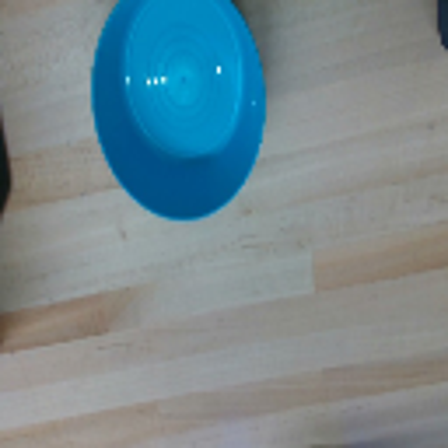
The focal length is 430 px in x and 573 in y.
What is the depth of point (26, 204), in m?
0.396
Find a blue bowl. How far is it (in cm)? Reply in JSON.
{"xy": [176, 106], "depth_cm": 37.2}
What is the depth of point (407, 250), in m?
0.400
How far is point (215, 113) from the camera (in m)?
0.372
